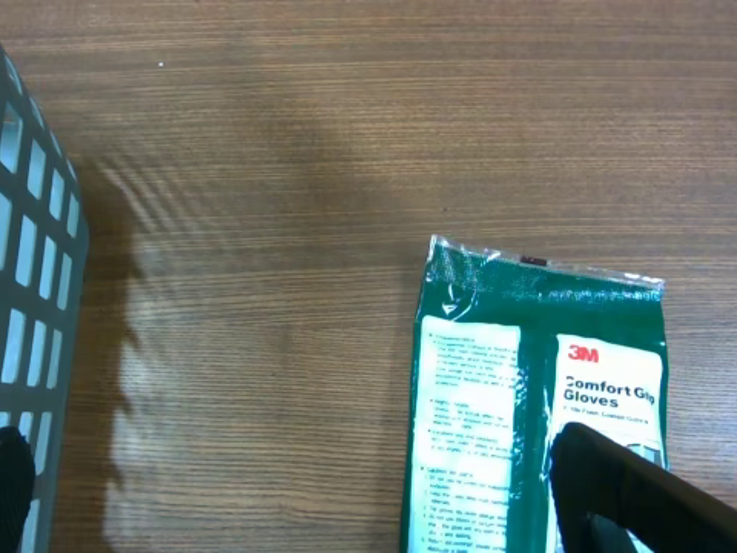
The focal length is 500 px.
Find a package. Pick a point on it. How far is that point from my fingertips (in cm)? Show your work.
Where the fingertips would meet: at (289, 454), depth ≈ 9.5 cm
Package: at (539, 355), depth ≈ 26.0 cm
Ahead = object depth - fingertip depth = 26.0 - 9.5 = 16.5 cm
Right of the fingertips ≈ 12.9 cm
Down from the fingertips ≈ 0.7 cm
Total distance = sqrt(ahead^2 + right^2 + down^2) = sqrt(16.5^2 + 12.9^2 + 0.7^2) = 21.0 cm
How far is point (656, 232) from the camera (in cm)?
29.4
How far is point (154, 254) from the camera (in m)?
0.292
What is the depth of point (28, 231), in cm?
19.8
